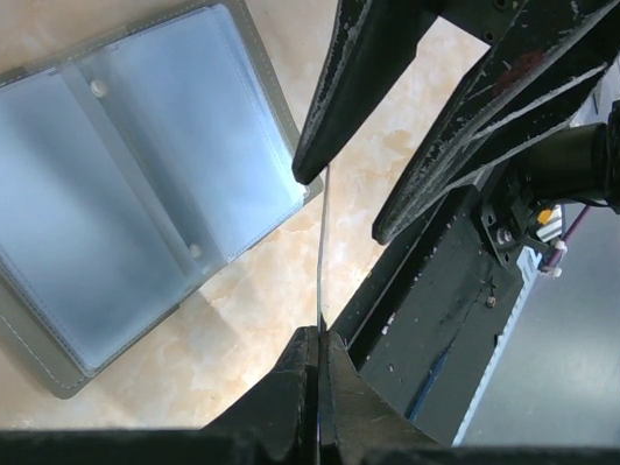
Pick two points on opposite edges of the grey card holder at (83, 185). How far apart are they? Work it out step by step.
True size ≈ 10.2 cm
Edge pixels: (41, 64), (150, 328)
Size in the image = √((150 − 41)² + (328 − 64)²) = 286 px
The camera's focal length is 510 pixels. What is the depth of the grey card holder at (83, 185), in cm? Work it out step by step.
Depth = focal length × true size / size in the image = 510 × 10.2 / 286 = 18.2 cm
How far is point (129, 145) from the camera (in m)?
0.192
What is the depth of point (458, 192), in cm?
38.5
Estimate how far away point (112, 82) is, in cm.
18.7
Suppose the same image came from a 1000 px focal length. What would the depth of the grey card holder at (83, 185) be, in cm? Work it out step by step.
Depth = focal length × true size / size in the image = 1000 × 10.2 / 286 = 35.7 cm
